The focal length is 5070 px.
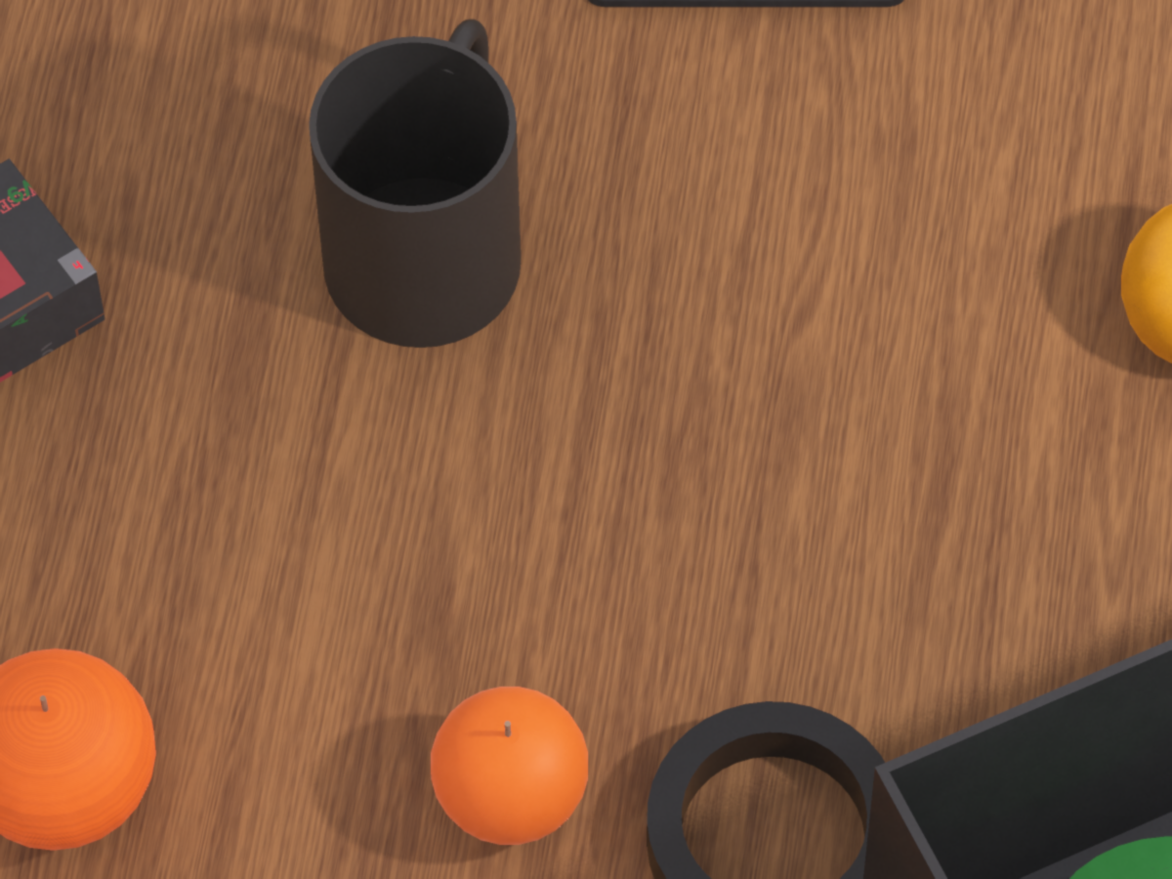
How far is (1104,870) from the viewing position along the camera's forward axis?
202.8cm

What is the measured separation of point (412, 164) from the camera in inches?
87.78

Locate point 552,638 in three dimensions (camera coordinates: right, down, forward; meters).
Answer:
(-0.014, 0.084, 2.136)

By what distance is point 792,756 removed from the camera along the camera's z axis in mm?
2106

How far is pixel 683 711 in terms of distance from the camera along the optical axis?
2.119 m

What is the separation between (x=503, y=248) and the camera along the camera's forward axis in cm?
217.0

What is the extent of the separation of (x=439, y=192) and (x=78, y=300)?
6.69 inches

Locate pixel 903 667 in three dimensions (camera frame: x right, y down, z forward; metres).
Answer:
(0.134, 0.096, 2.128)

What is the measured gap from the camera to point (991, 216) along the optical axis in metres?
2.234

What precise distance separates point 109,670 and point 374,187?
0.287 metres

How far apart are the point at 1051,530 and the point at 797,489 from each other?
11.0cm

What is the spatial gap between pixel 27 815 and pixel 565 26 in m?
0.469

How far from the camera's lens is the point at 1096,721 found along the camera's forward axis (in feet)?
6.463

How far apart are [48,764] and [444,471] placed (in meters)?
0.241

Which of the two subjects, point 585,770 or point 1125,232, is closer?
point 585,770

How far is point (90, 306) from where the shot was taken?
2193 mm

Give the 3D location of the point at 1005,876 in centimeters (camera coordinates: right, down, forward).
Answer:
(17.1, 17.9, 206.9)

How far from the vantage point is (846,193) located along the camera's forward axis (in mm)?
2240

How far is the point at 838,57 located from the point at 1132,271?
0.192 m
